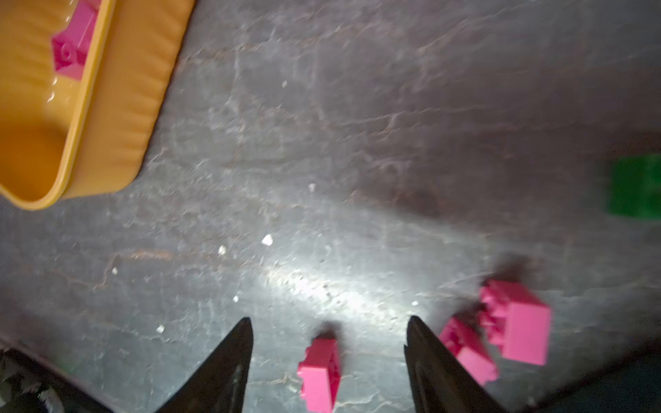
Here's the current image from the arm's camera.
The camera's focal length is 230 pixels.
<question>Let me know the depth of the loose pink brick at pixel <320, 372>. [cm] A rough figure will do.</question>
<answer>Estimated at 16cm.</answer>
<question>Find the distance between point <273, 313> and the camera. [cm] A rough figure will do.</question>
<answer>20cm.</answer>
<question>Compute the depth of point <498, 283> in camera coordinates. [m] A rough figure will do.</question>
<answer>Depth: 0.15m.</answer>
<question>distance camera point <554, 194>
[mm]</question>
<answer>It's 145mm away.</answer>
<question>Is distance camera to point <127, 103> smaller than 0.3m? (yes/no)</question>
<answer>yes</answer>
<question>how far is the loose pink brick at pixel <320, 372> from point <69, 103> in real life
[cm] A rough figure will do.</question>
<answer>Looks like 35cm.</answer>
